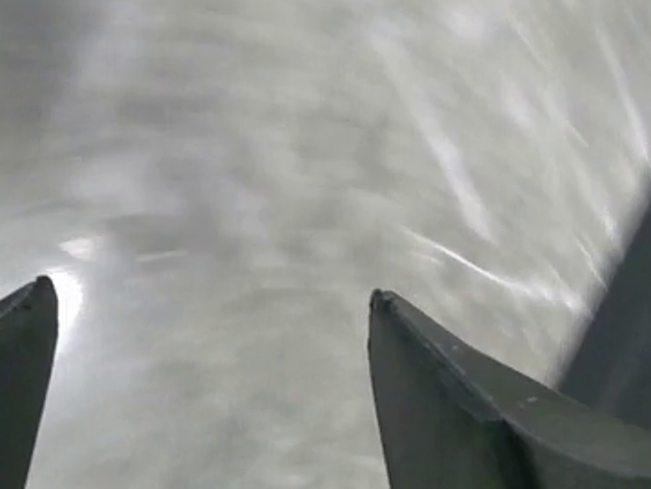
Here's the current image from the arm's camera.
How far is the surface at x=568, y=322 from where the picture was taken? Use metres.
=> about 0.432 metres
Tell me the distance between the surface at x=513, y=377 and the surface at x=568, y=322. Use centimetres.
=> about 35.0 centimetres
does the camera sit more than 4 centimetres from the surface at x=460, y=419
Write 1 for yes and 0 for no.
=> 1
